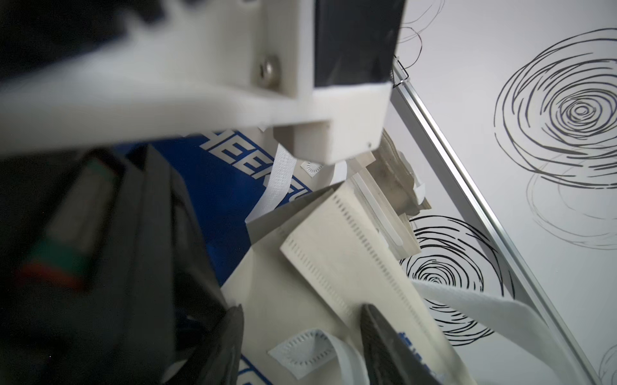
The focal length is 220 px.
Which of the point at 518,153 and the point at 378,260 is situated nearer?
the point at 378,260

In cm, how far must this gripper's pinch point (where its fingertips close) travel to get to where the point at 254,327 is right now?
2.8

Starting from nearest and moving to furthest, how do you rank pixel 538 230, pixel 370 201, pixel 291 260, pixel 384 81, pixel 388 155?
pixel 384 81 → pixel 291 260 → pixel 370 201 → pixel 388 155 → pixel 538 230

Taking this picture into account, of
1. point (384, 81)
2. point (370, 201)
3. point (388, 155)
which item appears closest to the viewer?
point (384, 81)

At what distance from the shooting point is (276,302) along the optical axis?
0.101m

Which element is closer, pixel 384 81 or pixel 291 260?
pixel 384 81

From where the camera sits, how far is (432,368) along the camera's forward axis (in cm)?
11.0

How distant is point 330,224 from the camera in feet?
0.292

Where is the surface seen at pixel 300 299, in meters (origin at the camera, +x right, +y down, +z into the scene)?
(-0.001, 0.047, 0.100)

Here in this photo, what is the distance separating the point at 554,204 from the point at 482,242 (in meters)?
0.158

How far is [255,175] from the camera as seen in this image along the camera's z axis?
230 millimetres

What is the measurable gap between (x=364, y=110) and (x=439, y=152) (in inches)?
23.65

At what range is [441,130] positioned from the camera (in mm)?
586

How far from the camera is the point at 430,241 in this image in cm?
60.3

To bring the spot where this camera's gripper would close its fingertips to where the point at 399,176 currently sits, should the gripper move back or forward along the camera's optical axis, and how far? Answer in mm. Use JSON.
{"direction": "forward", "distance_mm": 242}

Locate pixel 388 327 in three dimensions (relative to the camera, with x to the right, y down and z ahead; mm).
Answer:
(31, 45, 77)

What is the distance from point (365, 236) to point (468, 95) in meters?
0.671

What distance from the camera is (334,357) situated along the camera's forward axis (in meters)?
0.105

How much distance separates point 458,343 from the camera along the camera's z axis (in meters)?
0.570

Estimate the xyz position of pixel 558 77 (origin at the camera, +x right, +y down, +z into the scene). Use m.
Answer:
(0.581, -0.242, 0.487)

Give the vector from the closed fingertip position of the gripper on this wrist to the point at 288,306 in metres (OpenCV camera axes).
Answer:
(-0.007, 0.000, 0.006)

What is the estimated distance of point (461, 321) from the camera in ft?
1.868

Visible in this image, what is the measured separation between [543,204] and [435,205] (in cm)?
21.2

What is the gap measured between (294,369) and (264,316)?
31mm

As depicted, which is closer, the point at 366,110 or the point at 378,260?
the point at 366,110

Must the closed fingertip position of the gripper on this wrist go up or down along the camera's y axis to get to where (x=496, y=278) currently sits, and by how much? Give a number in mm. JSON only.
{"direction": "down", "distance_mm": 151}

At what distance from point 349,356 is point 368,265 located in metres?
0.040
